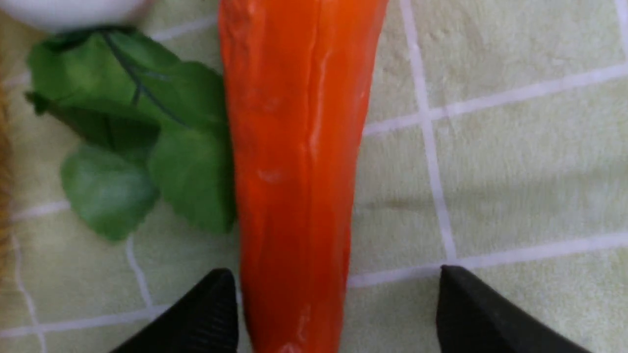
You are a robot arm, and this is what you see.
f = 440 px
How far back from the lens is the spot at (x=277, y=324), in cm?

Approximately 9.8 cm.

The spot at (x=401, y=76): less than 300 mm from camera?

yes

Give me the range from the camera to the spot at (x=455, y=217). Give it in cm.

That's 11.6 cm.

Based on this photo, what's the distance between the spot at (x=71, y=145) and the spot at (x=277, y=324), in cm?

About 9.2 cm.

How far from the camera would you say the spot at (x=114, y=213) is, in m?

Estimated at 0.133 m.

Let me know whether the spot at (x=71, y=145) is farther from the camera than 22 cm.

no

